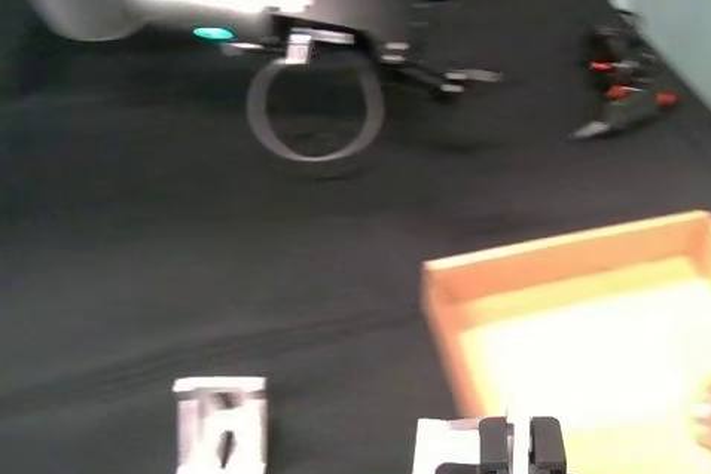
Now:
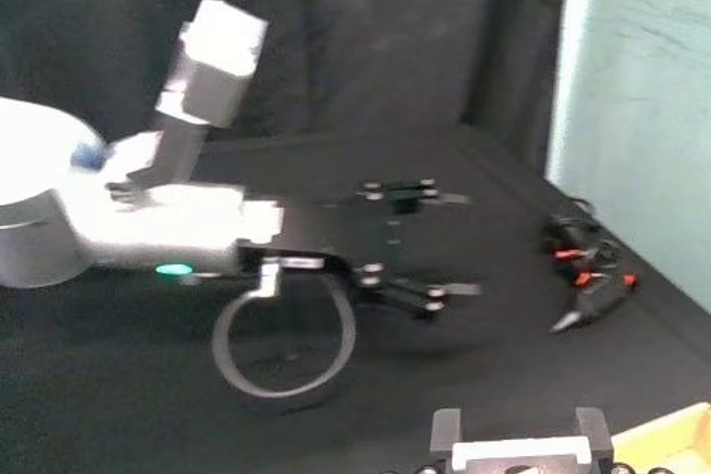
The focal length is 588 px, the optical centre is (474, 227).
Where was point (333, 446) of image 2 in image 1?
[356, 212]
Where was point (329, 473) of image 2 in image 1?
[350, 232]
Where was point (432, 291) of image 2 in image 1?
[450, 74]
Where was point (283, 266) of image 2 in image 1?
[314, 39]
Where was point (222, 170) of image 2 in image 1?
out of view
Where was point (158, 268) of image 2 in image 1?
[196, 30]
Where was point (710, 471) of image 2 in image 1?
[699, 274]
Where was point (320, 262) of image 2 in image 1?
[349, 38]
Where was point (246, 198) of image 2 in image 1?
out of view
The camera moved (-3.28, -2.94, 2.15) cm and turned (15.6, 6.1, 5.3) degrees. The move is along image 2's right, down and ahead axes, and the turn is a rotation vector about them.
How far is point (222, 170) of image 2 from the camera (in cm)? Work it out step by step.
In image 1: out of view, so can't triangulate
Depth by eye: about 66.8 cm
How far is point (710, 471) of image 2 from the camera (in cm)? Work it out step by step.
In image 1: (699, 274)
Lens distortion: small
Corrected for the turn = (699, 274) rotated by (-15.6, -6.1, -5.3) degrees = (651, 419)
Shift in x = 651 - 710 = -59 px
Pixels from centre = 651 - 474 = 177 px
Depth = (focal length * move right - pixels from centre * move ahead) / shift = (588 * (-3.28) - 177 * 2.15) / (-59) = (-1928.64 - 380.55) / (-59) = -2309.19 / (-59) = 39.1 cm
